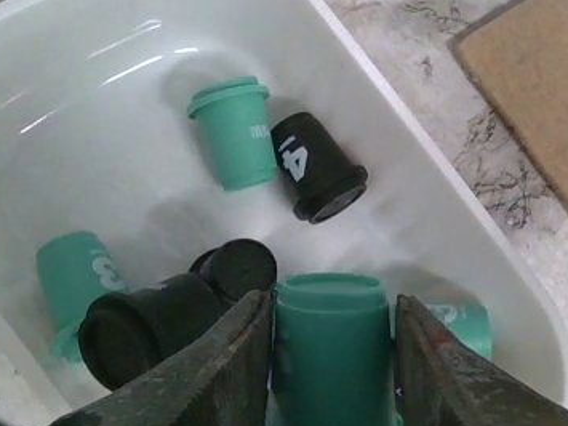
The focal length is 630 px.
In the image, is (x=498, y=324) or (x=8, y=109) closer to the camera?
(x=498, y=324)

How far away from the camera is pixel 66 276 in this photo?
23.1 centimetres

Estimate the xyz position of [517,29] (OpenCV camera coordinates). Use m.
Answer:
(0.130, -0.102, 0.341)

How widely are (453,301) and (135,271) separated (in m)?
0.134

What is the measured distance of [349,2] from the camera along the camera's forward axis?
327 millimetres

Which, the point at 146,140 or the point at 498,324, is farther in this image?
the point at 146,140

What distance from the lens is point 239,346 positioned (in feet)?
0.349

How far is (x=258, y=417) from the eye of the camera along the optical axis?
120mm

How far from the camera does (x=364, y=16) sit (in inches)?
12.84

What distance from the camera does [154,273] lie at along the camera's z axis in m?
0.266

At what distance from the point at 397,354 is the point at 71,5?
0.173m

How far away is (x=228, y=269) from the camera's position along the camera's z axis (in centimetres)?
20.9

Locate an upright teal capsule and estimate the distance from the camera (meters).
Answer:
(330, 373), 0.130 meters

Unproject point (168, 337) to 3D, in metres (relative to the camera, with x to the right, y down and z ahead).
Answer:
(-0.034, 0.038, 0.192)

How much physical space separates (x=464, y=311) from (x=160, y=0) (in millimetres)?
175

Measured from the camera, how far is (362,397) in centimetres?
13.0

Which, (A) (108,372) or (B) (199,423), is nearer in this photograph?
(B) (199,423)

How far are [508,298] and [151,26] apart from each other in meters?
0.184
